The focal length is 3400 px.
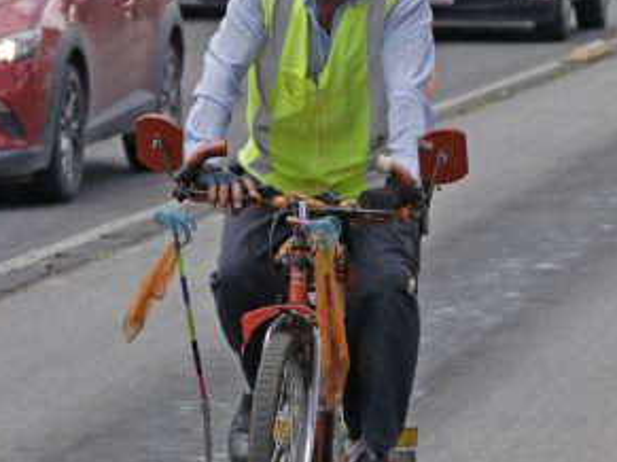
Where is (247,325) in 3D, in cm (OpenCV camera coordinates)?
(-14, 21, 763)

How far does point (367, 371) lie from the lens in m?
7.89

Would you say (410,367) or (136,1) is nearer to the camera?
(410,367)

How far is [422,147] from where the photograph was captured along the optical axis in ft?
25.0

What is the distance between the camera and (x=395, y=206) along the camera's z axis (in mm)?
7626

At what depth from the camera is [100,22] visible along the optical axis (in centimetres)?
1754

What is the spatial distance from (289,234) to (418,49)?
52cm

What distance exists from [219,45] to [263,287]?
56cm

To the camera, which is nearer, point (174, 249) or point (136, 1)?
point (174, 249)

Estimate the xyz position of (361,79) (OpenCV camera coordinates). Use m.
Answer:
(0.12, -0.35, 7.80)

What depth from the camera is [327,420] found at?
785cm

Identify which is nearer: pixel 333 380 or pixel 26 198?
pixel 333 380

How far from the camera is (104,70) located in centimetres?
1766

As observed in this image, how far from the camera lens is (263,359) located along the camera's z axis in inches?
290

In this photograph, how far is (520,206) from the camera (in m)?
17.3

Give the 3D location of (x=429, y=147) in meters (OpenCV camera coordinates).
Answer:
(0.27, -0.19, 7.62)

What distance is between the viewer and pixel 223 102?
7.67 m

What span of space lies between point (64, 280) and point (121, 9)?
419 centimetres

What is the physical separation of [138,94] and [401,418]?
10.6 meters

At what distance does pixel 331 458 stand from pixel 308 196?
63 cm

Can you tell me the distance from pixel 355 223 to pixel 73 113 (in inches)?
372
